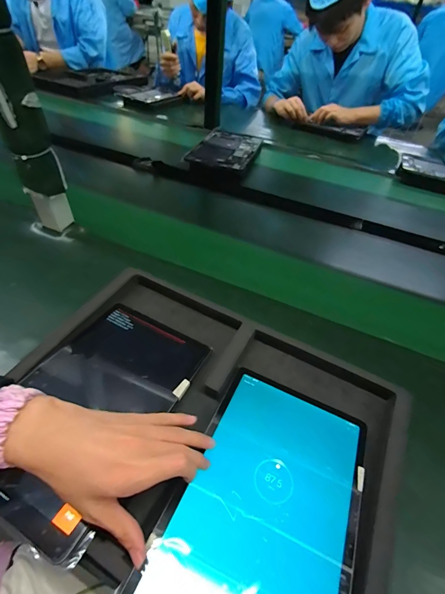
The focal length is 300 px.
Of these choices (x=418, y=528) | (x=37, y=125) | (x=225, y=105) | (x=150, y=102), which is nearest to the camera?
(x=418, y=528)

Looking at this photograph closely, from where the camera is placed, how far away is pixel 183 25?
1.246 metres

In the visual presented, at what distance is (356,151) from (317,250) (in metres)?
0.620

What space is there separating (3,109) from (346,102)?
1.187 metres

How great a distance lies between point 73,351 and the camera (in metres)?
0.762

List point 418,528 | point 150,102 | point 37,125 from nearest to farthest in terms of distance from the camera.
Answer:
point 418,528 → point 37,125 → point 150,102

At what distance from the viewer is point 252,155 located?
86.0cm

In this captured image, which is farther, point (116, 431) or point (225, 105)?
point (225, 105)

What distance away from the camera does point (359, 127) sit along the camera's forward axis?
106.9cm

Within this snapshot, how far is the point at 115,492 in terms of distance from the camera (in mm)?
232

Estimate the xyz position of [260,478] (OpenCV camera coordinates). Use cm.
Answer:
(3.8, 18.2, 30.2)

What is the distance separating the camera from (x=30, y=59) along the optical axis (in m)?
1.324

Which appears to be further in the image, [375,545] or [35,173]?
[35,173]

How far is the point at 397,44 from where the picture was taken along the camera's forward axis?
99.6 centimetres

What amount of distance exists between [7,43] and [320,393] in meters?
0.596

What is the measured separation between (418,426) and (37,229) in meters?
0.707

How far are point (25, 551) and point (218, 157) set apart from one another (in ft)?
2.870

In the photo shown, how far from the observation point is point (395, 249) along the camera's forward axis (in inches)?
25.72

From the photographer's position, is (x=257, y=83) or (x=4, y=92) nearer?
(x=4, y=92)

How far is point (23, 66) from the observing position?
0.403 metres

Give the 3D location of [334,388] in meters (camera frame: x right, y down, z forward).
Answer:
(0.144, 0.117, 0.387)

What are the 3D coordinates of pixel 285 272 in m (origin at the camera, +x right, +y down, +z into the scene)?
(0.116, -0.046, 0.557)

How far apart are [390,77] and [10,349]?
137.9cm
